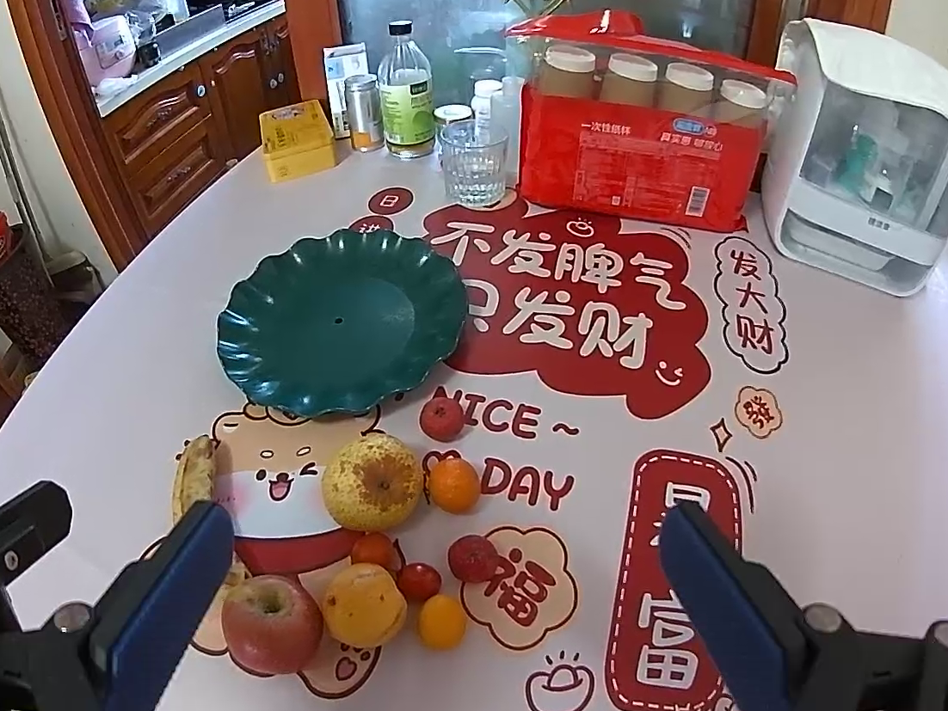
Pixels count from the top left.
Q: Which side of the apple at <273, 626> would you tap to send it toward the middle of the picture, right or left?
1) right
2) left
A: 2
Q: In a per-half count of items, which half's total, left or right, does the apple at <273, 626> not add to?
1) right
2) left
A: 1
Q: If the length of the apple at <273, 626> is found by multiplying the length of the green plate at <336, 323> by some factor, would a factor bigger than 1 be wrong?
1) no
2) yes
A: 2
